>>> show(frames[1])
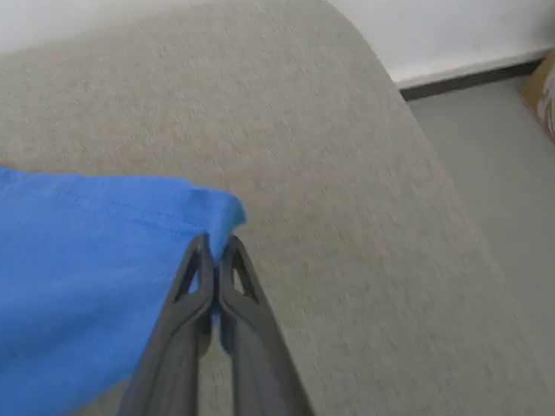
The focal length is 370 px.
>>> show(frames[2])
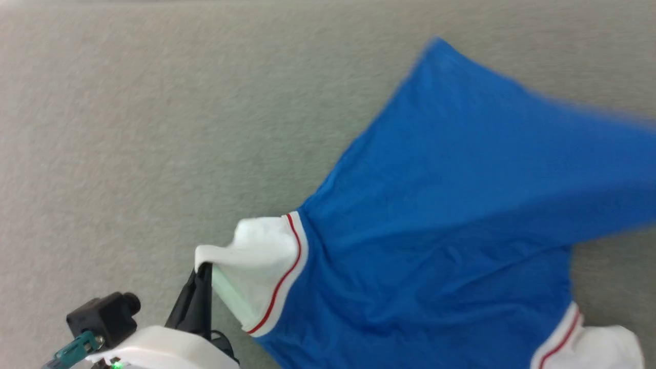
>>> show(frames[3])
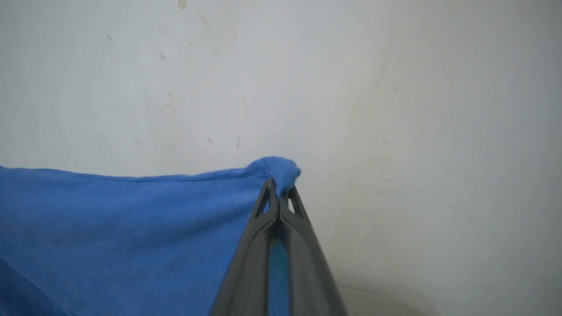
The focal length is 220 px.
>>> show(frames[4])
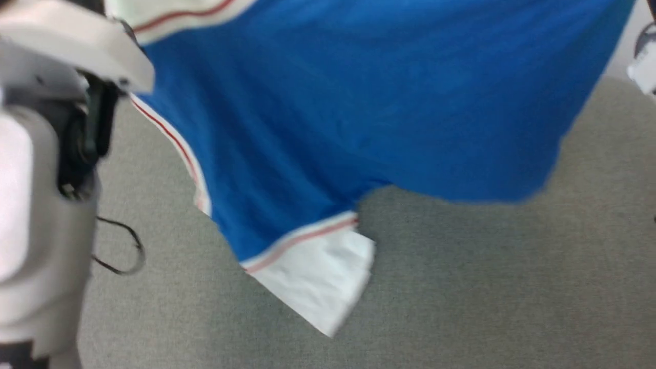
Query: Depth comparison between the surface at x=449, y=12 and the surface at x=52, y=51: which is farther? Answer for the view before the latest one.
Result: The surface at x=52, y=51 sits farther back.
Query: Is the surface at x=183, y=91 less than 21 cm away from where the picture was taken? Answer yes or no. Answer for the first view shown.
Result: no
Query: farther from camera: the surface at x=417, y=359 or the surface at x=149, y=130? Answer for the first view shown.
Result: the surface at x=149, y=130
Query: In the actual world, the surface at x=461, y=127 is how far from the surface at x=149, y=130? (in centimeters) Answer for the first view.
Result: Straight line: 62.5 cm.
